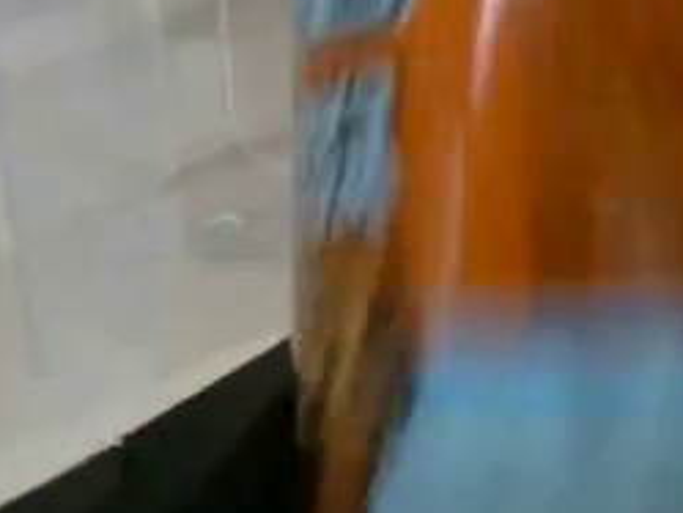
What's the range from the camera to the orange tube at [525, 127], in centimeters? Round it. Say it as you would aloud. -> Seven centimetres.
